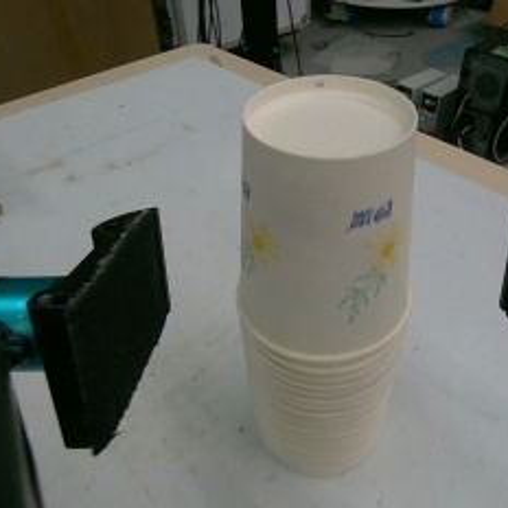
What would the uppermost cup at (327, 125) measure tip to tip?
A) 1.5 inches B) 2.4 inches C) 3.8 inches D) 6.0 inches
C)
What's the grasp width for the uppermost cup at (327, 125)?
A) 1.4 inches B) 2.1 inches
B)
